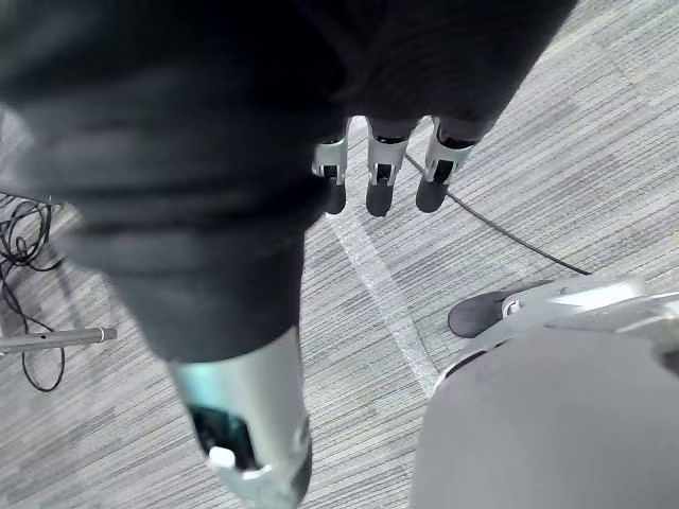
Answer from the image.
(1) From the camera's point of view, which is nearer: pixel (662, 344) or pixel (654, 413)?
Solution: pixel (654, 413)
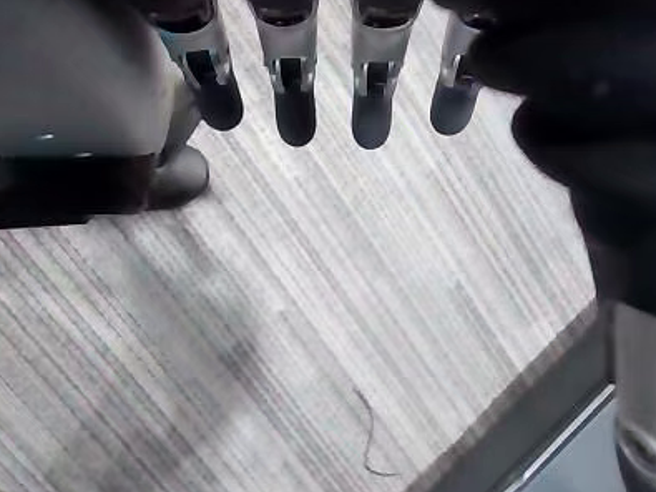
(2) From the camera's point of view, which is nearer: pixel (230, 301) or pixel (304, 100)?
Solution: pixel (304, 100)
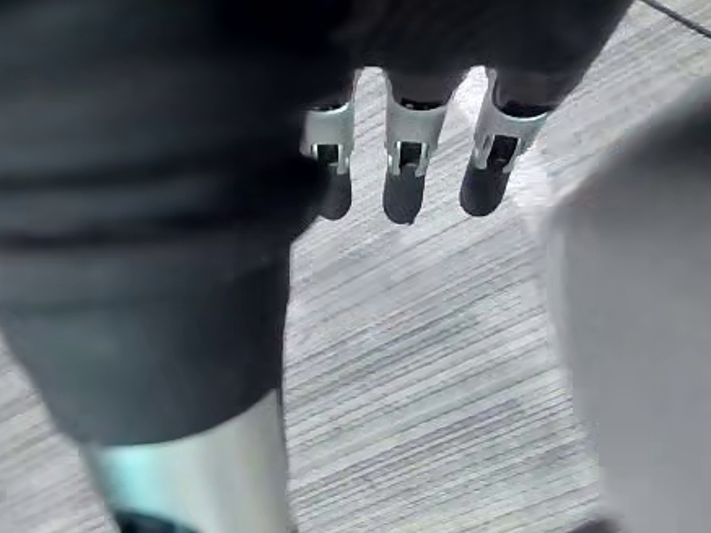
(3) From the camera's point of view, which is nearer: pixel (236, 434) or pixel (570, 433)?
Solution: pixel (236, 434)
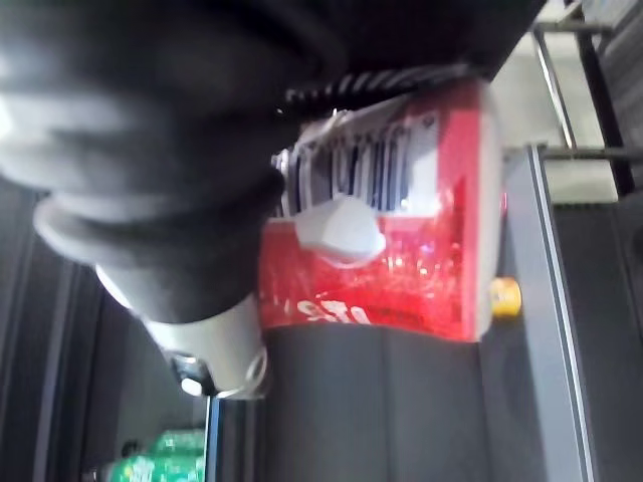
(4) From the camera's point of view, which is nearer: pixel (391, 51) or pixel (220, 195)?
Solution: pixel (220, 195)
